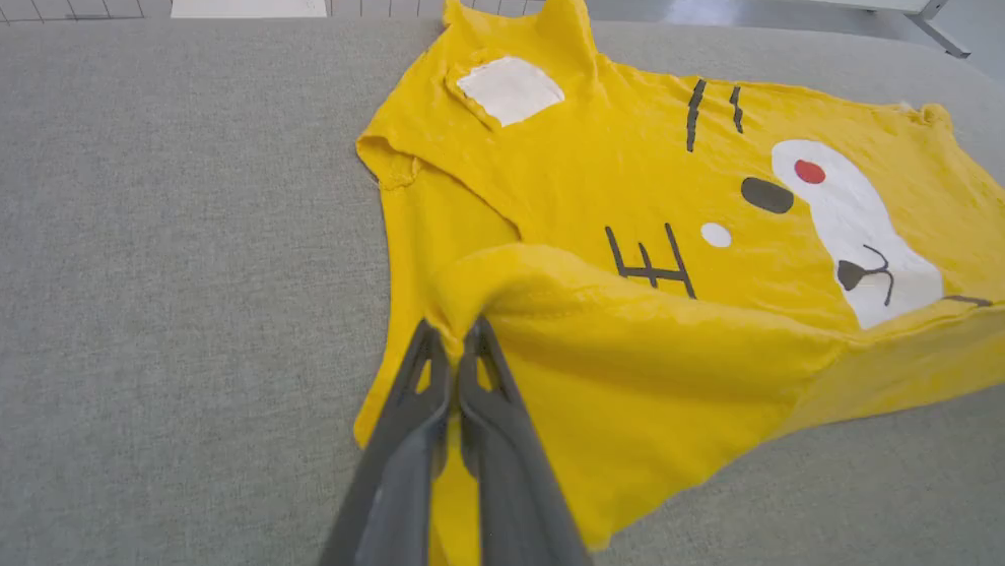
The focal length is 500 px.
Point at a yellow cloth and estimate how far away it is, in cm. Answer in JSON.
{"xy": [804, 201], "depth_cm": 30.2}
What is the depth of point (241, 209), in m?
0.244
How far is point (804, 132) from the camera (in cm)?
34.8
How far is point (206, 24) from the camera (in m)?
0.335
